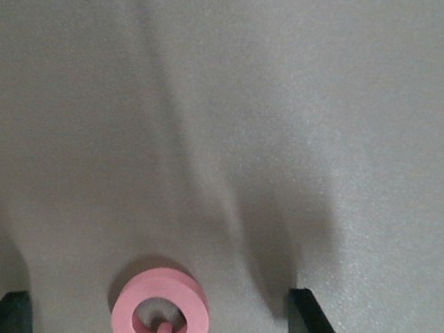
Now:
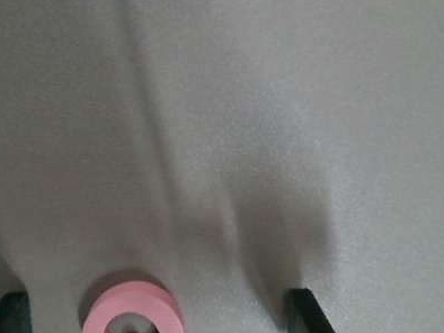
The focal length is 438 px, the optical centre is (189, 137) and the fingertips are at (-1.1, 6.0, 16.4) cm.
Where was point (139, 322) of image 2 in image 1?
[165, 306]
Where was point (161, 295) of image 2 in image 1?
[186, 281]
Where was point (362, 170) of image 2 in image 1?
[383, 159]
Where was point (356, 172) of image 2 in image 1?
[377, 161]
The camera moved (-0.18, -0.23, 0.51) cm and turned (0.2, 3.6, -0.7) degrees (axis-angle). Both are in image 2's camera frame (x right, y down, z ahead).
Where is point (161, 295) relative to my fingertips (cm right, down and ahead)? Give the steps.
Same point in image 1: (186, 281)
Lens distortion: small
Without the rotation = (186, 281) rotated by (-0.2, -3.6, 0.7) degrees = (157, 283)
Parallax in y = 283 - 295 = -12 px
Pixels from centre = 283 - 137 = 146 px
Depth = (focal length · move down - pixels from centre · move ahead) / parallax = (438 · (-0.23) - 146 · 0.51) / (-12) = (-100.74 - 74.46) / (-12) = -175.2 / (-12) = 14.6 cm
Right of the camera = (x - centre x) · depth / focal length = (161 - 189) · 14.6 / 438 = -0.9 cm
Down from the camera = (y - centre y) · depth / focal length = (295 - 137) · 14.6 / 438 = 5.3 cm
Offset = (right, down, depth) - fingertips = (-0.9, 5.3, 14.6) - (-1.1, 6.0, 16.4) = (0.2, -0.7, -1.8) cm
Between the fingers? yes
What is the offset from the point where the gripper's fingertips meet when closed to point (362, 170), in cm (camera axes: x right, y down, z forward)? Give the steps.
Same point in image 1: (383, 159)
Lens distortion: small
Without the rotation = (383, 159) rotated by (-0.2, -3.6, 0.7) degrees = (351, 162)
Parallax in x = 351 - 362 = -11 px
Pixels from centre = 351 - 189 = 162 px
Depth = (focal length · move right - pixels from centre · move ahead) / parallax = (438 · (-0.18) - 162 · 0.51) / (-11) = (-78.84 - 82.62) / (-11) = -161.46 / (-11) = 14.7 cm
Right of the camera = (x - centre x) · depth / focal length = (362 - 189) · 14.7 / 438 = 5.8 cm
Down from the camera = (y - centre y) · depth / focal length = (170 - 137) · 14.7 / 438 = 1.1 cm
Offset = (right, down, depth) - fingertips = (5.8, 1.1, 14.7) - (-1.1, 6.0, 16.4) = (6.9, -4.9, -1.7) cm
Between the fingers? no
